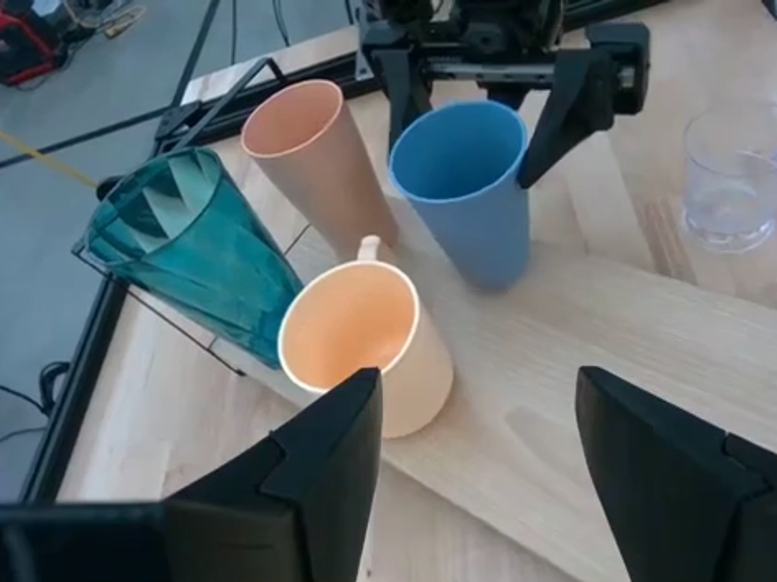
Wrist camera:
Wrist camera view: which way, up or down, to aim the gripper at the blue cup near (459, 149)? Answer in JSON. Answer: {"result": "up"}
If the end effector travels 60 centimeters straight along where it's pointed, does it stop short of the blue cup near (459, 149)? Answer in JSON. Answer: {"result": false}
How much do the fingers need to go left or right to get in line with the cream handled ceramic mug (cm)? Answer in JSON. Count left as positive. Answer: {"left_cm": 5.9}
Estimate how much forward motion is left before the fingertips come level with the cream handled ceramic mug. I need it in cm. Answer in JSON. Answer: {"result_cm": 21.9}
